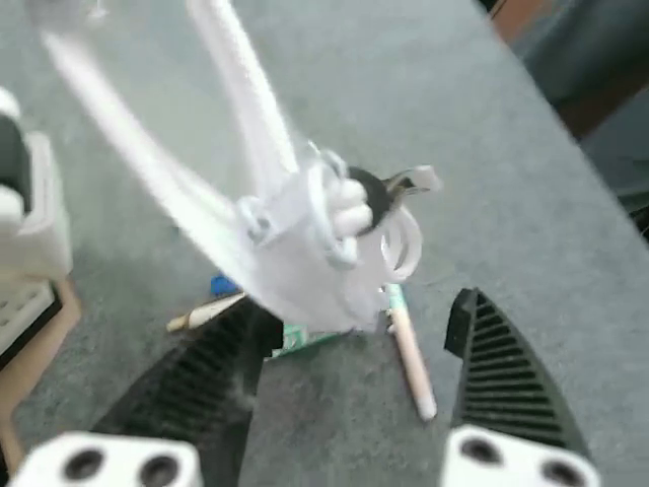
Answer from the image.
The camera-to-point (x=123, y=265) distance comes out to thirty-one centimetres.
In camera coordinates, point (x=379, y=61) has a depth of forty-seven centimetres.
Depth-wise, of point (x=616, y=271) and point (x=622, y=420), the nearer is point (x=622, y=420).
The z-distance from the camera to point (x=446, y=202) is forty-one centimetres.
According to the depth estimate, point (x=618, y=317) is forty-one centimetres from the camera.
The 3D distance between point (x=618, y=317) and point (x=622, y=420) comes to nine centimetres.
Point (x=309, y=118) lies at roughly forty-one centimetres from the camera.
